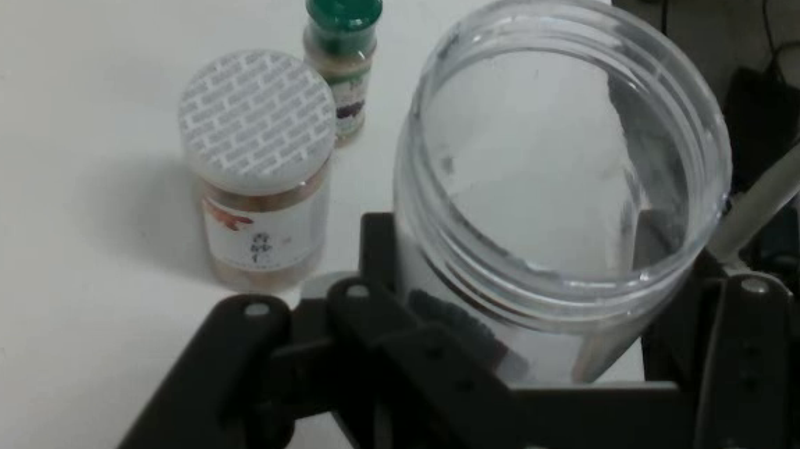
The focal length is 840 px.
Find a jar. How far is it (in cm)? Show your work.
Pixel: (258, 129)
Endpoints: (194, 171), (327, 171)
Apparent size = 327 - 194 = 133 px
True size ≈ 5.4 cm
Depth = focal length × true size / apparent size = 840 × 5.4 / 133 = 34.1 cm
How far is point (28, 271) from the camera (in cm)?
41.8
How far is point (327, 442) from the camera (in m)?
0.389
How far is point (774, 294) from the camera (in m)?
0.139
